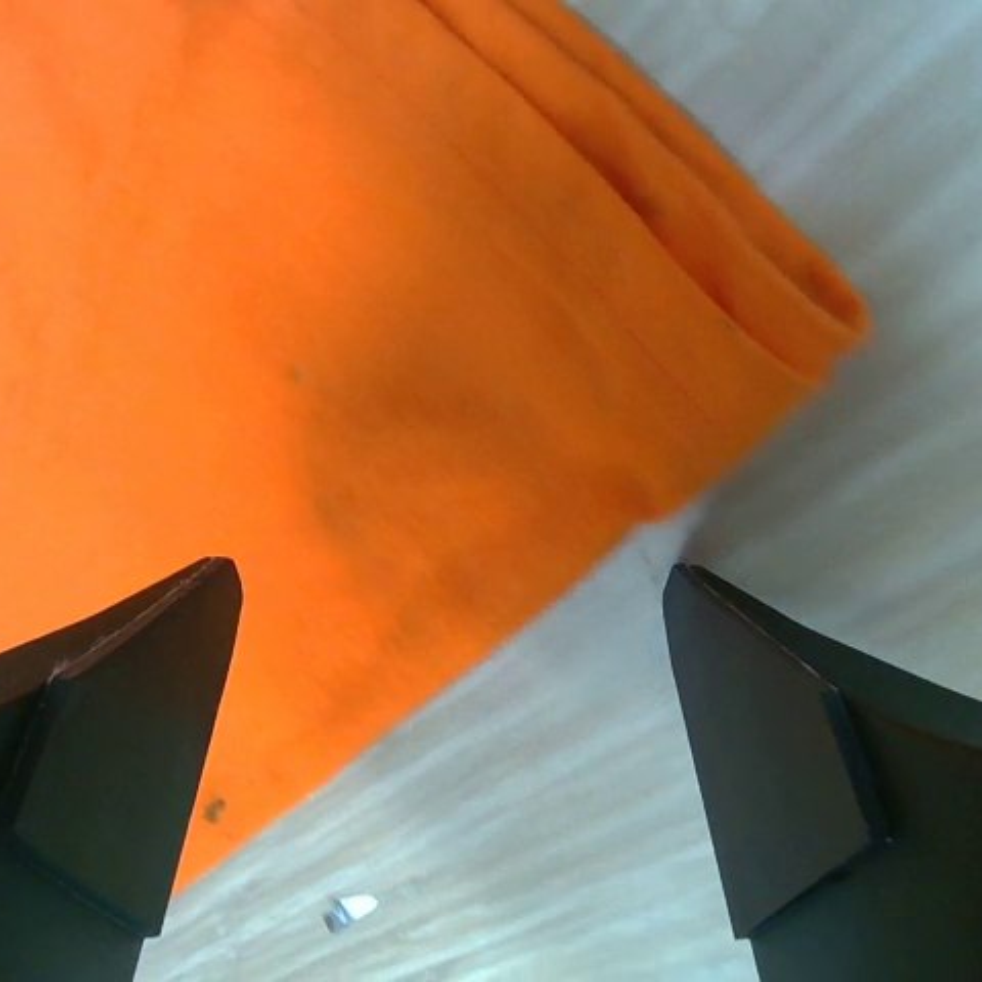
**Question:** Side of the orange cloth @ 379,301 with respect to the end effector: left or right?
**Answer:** Left.

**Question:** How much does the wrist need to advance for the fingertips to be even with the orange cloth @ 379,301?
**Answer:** 42 millimetres.

